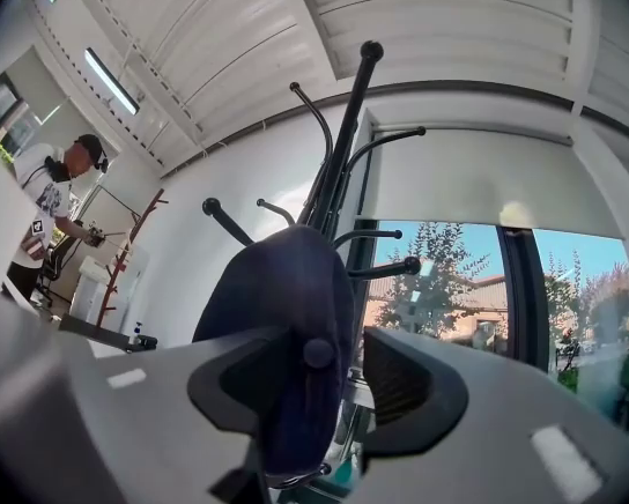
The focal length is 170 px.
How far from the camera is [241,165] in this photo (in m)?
1.127

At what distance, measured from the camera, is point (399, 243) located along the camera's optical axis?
690 mm

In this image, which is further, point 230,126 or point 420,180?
point 230,126

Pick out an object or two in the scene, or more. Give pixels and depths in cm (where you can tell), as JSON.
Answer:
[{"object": "cap", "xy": [281, 321], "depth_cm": 10.0}, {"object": "person", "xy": [61, 199]}]

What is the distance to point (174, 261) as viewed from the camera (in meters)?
0.893

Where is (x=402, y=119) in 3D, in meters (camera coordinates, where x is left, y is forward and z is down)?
(-0.570, 0.880, -0.862)

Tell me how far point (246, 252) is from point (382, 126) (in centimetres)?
128.5

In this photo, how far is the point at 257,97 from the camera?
1.227 m

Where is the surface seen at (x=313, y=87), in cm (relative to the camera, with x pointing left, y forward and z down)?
(2.0, 95.1, -117.1)

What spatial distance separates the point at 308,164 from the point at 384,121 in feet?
2.247

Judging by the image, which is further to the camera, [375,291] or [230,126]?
[230,126]

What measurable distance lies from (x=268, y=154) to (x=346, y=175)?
982mm

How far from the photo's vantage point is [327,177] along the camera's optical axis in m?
0.187

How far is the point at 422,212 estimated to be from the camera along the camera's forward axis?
0.630 m

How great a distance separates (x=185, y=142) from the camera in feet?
6.003

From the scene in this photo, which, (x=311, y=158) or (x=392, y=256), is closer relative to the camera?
(x=392, y=256)

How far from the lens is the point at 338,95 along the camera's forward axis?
3.221ft

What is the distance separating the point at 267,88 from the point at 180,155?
186.7 centimetres
